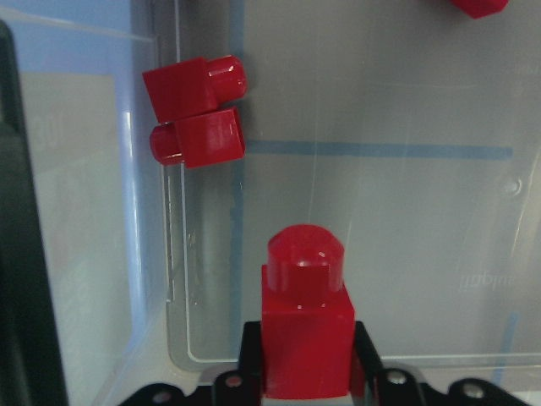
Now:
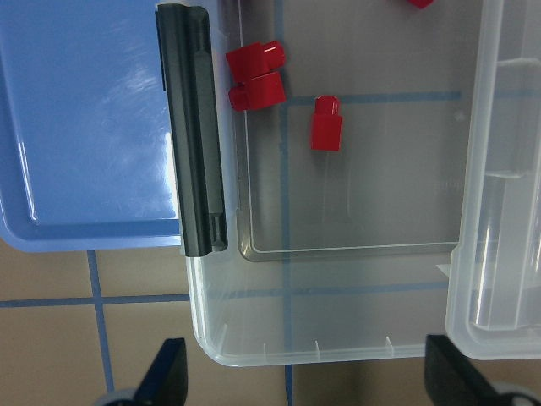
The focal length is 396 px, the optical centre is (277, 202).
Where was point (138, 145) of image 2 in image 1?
hidden
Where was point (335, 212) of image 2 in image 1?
hidden
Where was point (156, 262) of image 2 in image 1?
hidden
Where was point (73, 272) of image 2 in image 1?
out of view
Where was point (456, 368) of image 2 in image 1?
on the gripper
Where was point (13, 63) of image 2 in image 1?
out of view
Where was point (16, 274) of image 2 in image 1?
out of view
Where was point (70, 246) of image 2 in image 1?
out of view
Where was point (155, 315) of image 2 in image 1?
out of view
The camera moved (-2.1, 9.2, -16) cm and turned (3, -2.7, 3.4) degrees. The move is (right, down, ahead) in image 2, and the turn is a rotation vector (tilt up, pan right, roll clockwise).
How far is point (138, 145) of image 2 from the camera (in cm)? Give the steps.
Same point in image 1: hidden, so can't triangulate
Depth ≈ 46.3 cm
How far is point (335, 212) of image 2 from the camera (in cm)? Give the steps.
Same point in image 1: hidden, so can't triangulate
Depth ≈ 48.7 cm
